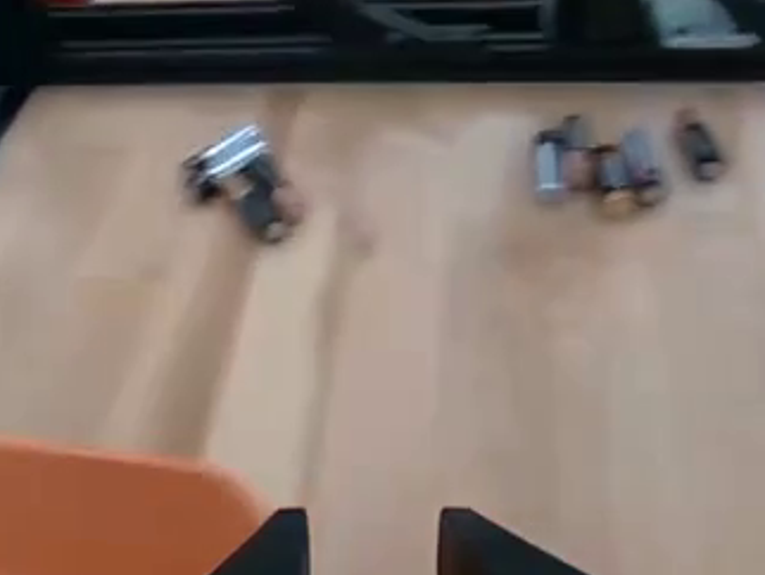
the dark battery at (694, 138) offset from fingertips ... Right 19.4 cm, up 4.4 cm and forward 33.0 cm
TCP vertical move in camera frame for the silvery cylindrical battery at (552, 186) ... Up
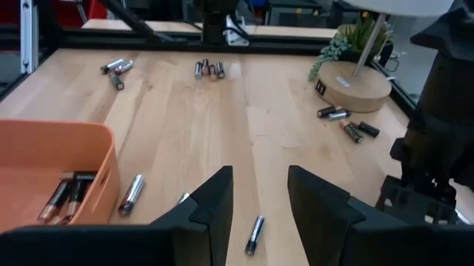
the silver battery at (135, 188) offset from fingertips ... Left 13.7 cm, down 10.9 cm and forward 15.5 cm
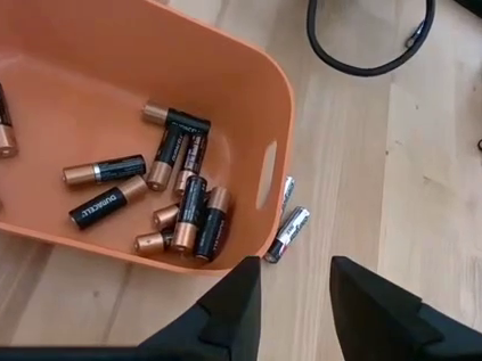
the orange tray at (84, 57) offset from fingertips ... Left 12.7 cm, up 6.2 cm and forward 16.4 cm
